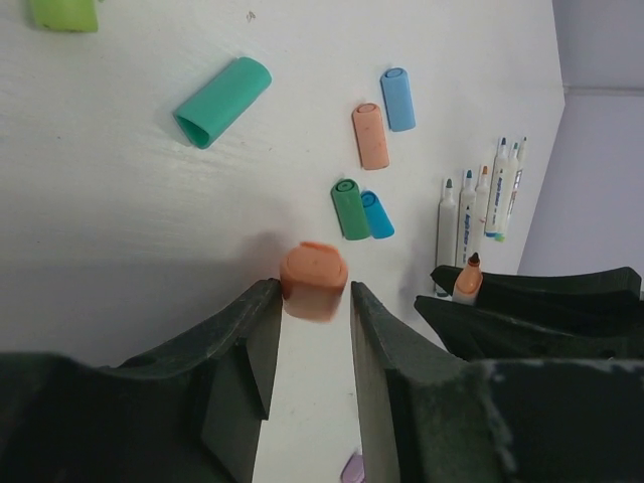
A robot reported the orange cap at (x=314, y=272) as the more distant object compared with the blue cap at (x=380, y=226). Was that report accurate? no
With fake shallow focus locked on the nearest part of the scene, which of the blue cap at (x=380, y=226) or the orange cap at (x=314, y=272) would look crisper? the orange cap
